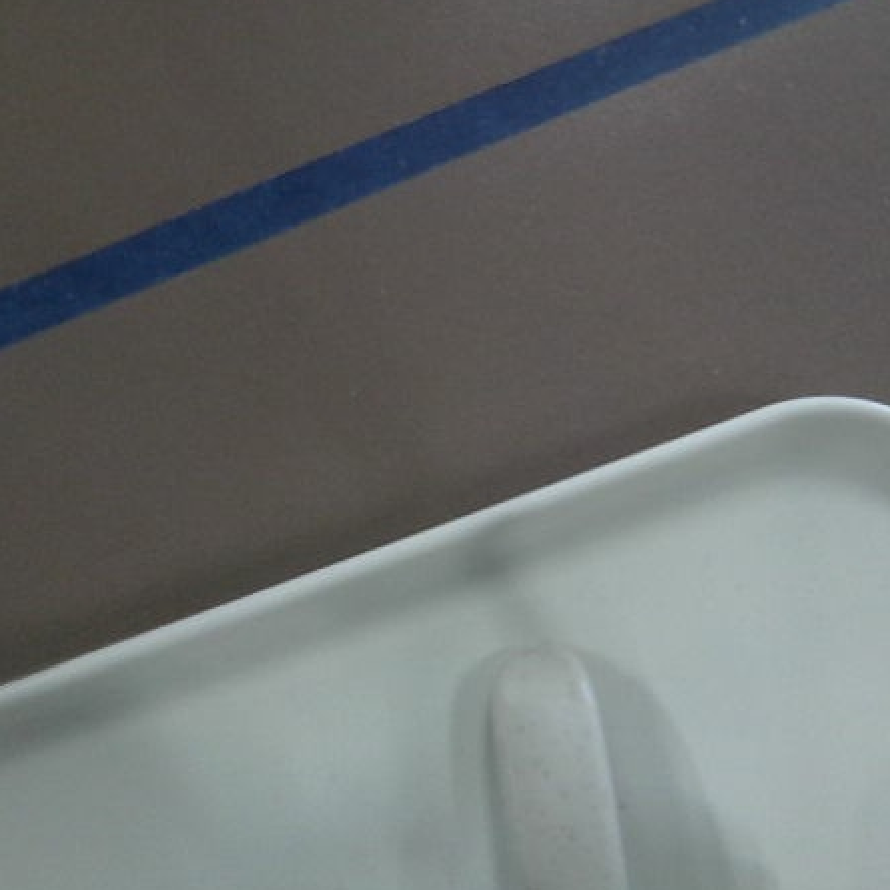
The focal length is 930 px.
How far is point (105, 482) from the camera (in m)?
0.161
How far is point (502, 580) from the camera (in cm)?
16.3
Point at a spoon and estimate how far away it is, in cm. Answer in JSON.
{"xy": [552, 816], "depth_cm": 15.9}
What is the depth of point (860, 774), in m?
0.163
